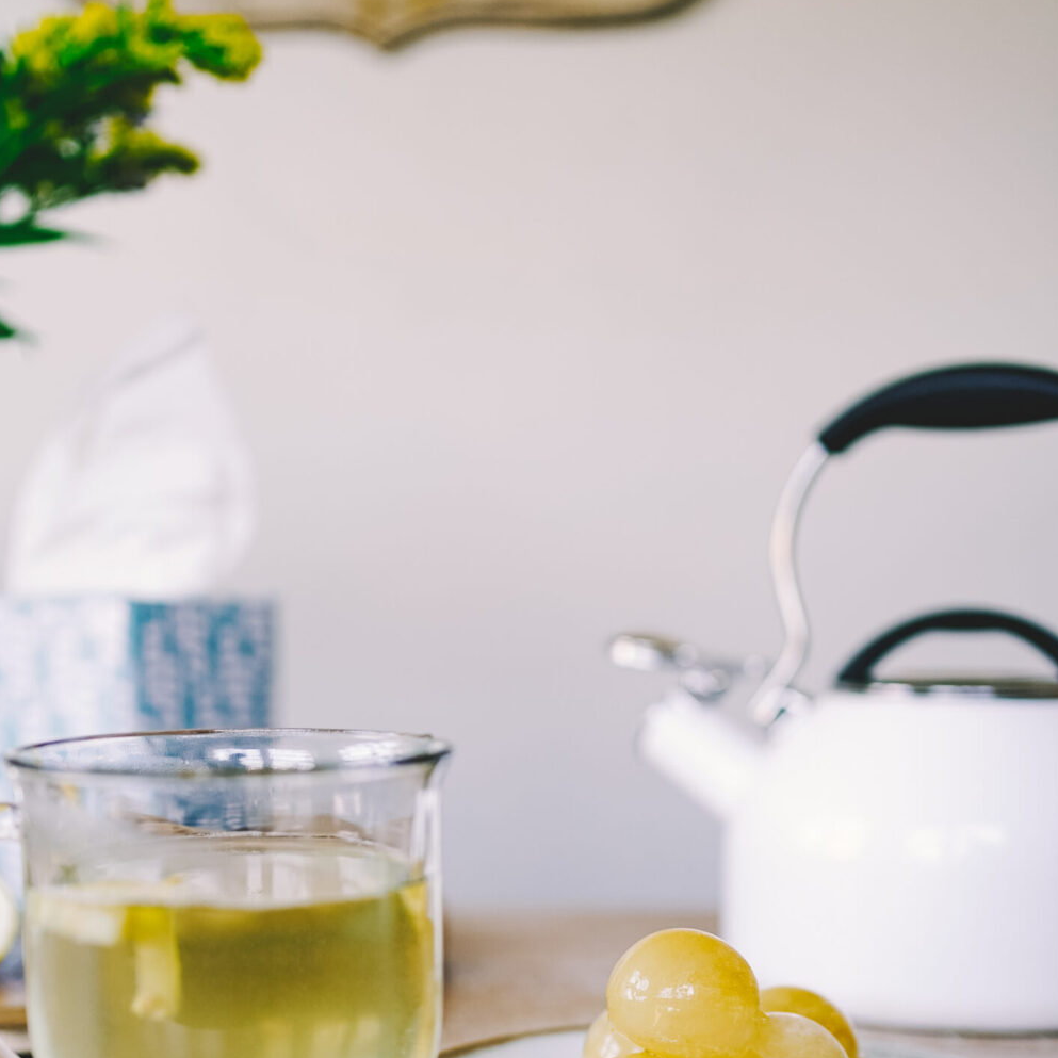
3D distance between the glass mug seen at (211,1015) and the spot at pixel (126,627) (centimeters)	43.6
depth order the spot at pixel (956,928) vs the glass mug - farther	spot at pixel (956,928)
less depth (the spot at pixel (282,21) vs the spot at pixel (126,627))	spot at pixel (126,627)
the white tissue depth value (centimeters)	91.2
